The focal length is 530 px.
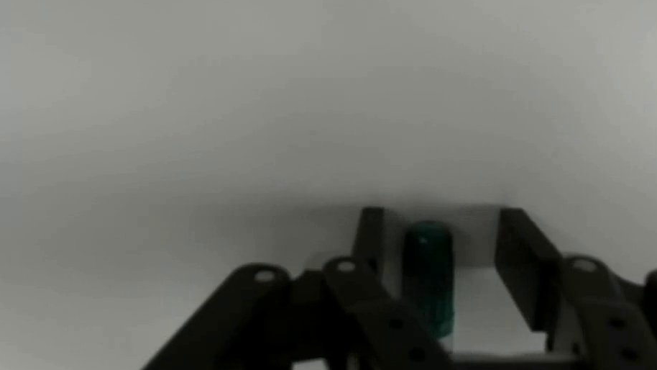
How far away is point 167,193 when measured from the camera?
160mm

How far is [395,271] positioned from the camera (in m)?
0.167

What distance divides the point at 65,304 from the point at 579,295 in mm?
149

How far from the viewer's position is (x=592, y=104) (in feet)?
0.502

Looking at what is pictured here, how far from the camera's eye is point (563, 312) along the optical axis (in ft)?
0.368

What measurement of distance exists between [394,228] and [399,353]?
76 mm

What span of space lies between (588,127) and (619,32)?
1.11 inches

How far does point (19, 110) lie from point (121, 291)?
2.42 inches

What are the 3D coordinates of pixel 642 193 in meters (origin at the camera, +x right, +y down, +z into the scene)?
(0.097, 0.003, 0.160)

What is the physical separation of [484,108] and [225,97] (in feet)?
0.248

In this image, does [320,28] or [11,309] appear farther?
[11,309]

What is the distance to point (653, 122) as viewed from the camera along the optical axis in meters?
0.154

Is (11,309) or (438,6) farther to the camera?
(11,309)

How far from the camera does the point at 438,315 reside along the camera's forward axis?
0.159 meters

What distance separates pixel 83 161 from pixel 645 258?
0.176 meters

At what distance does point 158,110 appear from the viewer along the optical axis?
0.154 m

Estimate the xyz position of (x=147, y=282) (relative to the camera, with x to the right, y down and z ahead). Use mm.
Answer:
(-57, 31, 168)

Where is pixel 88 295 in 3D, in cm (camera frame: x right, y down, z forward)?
(-7.5, 3.5, 16.9)

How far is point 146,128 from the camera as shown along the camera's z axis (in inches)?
6.11

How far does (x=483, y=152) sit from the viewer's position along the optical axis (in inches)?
6.18
